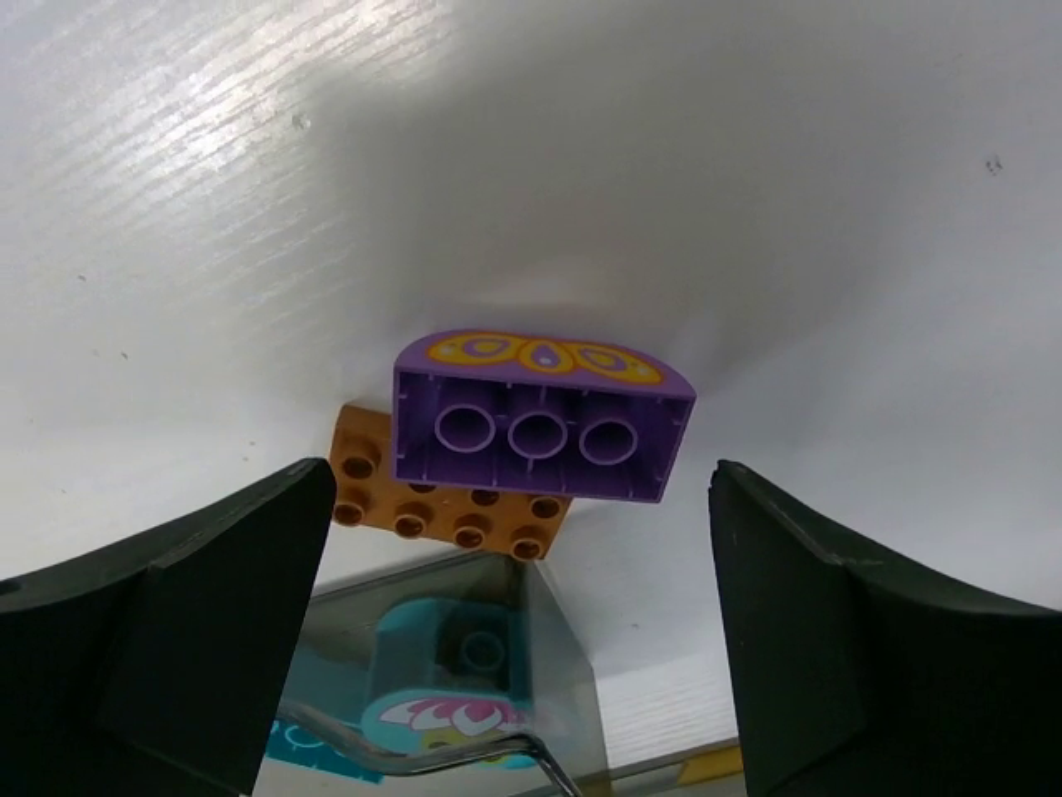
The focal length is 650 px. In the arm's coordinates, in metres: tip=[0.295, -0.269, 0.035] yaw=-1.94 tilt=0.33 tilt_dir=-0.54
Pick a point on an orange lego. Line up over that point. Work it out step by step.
Orange lego: at (518, 523)
Spot straight below the gripper: (504, 477)
Gap right in the image ~ 0.004 m
Gap up in the image ~ -0.026 m
Image right, in the arm's axes = (cos(yaw), sin(yaw)) = (cos(-1.94), sin(-1.94)) = (-0.361, -0.933)
Image up, in the arm's axes = (-sin(yaw), cos(yaw)) = (0.933, -0.361)
Move = gap right * image right + gap up * image up = 0.004 * (-0.361, -0.933) + (-0.026) * (0.933, -0.361) = (-0.026, 0.006) m
Target = tip + move = (0.295, -0.269) + (-0.026, 0.006) = (0.269, -0.263) m
Distance to move = sqrt((-0.026)**2 + 0.006**2) = 0.027 m
Already lined up (within 0.02 m)? 0.027 >= 0.02, so no
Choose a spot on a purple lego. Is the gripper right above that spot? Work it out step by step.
Purple lego: at (500, 410)
Spot straight below the gripper: (504, 477)
Gap right in the image ~ 0.000 m
Gap up in the image ~ 0.017 m
Image right, in the arm's axes = (cos(yaw), sin(yaw)) = (cos(-1.94), sin(-1.94)) = (-0.361, -0.933)
Image up, in the arm's axes = (-sin(yaw), cos(yaw)) = (0.933, -0.361)
Move = gap right * image right + gap up * image up = 0.000 * (-0.361, -0.933) + 0.017 * (0.933, -0.361) = (0.016, -0.006) m
Target = tip + move = (0.295, -0.269) + (0.016, -0.006) = (0.311, -0.275) m
Distance to move = sqrt(0.016**2 + (-0.006)**2) = 0.017 m
Lined up (within 0.02 m)? 0.017 < 0.02, so yes
